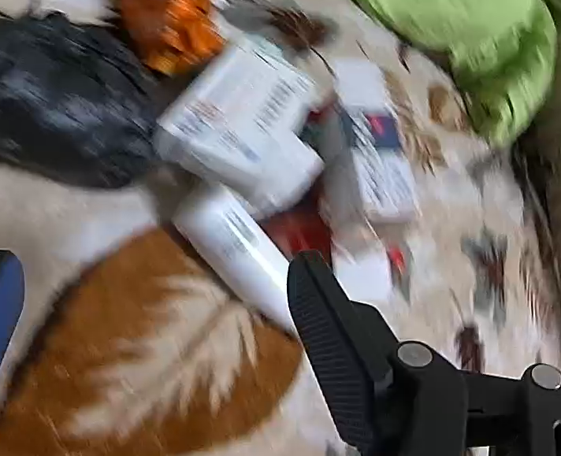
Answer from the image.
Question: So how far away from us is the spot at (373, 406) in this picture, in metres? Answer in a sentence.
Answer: The range from the camera to the spot at (373, 406) is 0.081 m.

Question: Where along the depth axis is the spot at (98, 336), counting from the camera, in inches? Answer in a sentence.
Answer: The estimated depth of the spot at (98, 336) from the camera is 6.9 in.

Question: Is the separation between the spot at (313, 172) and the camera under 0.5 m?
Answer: Yes.

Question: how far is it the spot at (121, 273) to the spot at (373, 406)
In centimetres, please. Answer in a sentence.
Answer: Measured in 3D, the distance from the spot at (121, 273) to the spot at (373, 406) is 14.1 cm.

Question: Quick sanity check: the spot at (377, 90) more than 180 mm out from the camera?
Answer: Yes.

